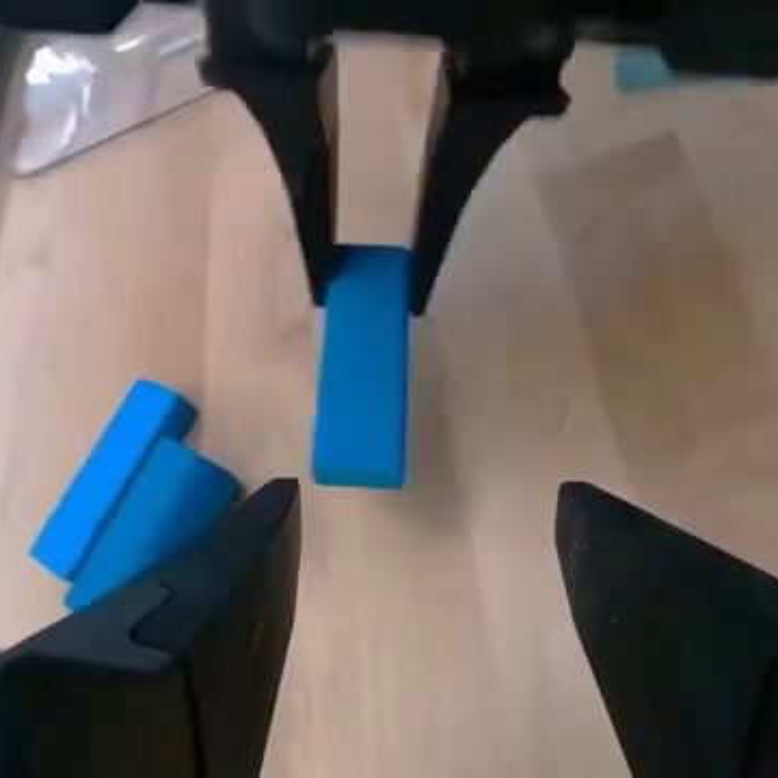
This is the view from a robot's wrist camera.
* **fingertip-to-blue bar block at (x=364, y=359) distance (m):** 0.088
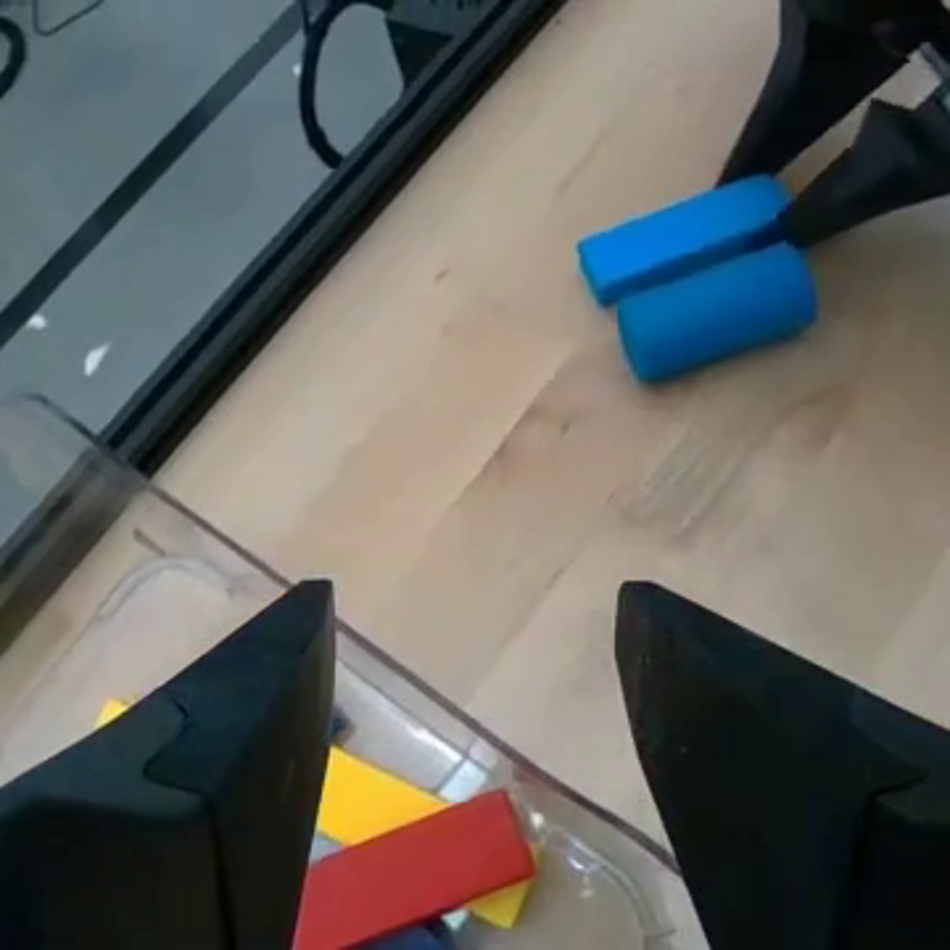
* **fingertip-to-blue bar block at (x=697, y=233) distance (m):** 0.256
